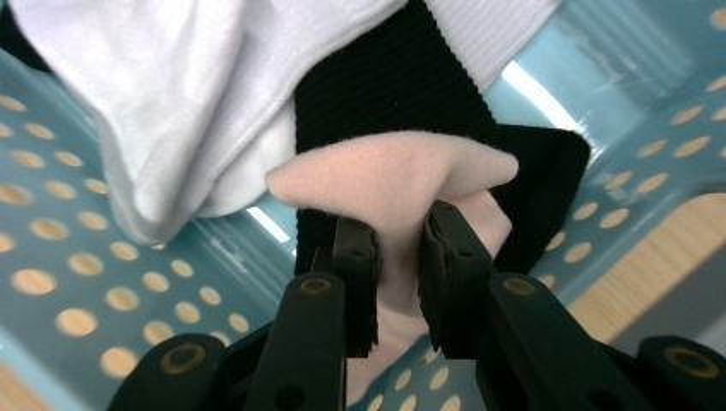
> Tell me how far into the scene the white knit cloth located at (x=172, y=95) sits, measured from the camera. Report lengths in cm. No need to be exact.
13 cm
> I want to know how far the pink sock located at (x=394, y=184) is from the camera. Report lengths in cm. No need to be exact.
9 cm
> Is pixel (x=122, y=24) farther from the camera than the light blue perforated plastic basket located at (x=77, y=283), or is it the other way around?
Pixel (x=122, y=24)
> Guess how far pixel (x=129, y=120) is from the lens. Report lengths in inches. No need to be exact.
5 in
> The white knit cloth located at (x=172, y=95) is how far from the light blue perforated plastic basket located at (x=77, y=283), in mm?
65 mm
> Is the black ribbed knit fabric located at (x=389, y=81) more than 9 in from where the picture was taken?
No
